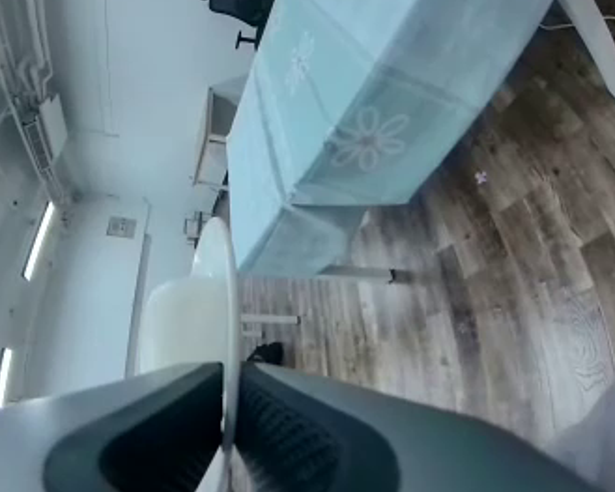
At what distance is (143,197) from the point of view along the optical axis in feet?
14.52

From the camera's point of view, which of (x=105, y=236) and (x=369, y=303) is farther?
(x=105, y=236)

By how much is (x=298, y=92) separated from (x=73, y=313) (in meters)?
4.38

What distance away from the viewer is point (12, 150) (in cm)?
219.2

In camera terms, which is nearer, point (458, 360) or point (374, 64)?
point (374, 64)

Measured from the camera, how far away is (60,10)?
163.4 centimetres

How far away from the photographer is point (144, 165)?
12.515 feet

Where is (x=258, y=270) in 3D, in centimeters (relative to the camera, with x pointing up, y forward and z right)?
(-8.9, 101.1, -17.1)

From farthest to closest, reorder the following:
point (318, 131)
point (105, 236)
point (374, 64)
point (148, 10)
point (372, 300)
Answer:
point (105, 236) > point (148, 10) > point (372, 300) > point (318, 131) > point (374, 64)

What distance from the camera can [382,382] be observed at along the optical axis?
54.16 inches

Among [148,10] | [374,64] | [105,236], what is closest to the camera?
[374,64]

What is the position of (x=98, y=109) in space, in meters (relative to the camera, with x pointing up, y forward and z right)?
(1.835, 2.805, -2.685)

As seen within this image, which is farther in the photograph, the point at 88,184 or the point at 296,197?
the point at 88,184

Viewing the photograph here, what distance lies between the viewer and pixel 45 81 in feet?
6.38

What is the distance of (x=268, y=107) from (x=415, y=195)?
848mm

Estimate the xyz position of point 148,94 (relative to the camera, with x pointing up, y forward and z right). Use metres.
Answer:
(1.909, 2.841, -1.888)

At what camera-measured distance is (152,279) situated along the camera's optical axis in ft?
13.11

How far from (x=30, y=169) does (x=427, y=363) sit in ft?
16.11

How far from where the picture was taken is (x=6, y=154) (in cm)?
209.7

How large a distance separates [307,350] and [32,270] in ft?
10.52

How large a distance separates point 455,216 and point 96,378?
14.271 feet

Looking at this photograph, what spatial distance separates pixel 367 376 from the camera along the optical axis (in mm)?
1472

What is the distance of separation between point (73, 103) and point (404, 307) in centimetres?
427.2
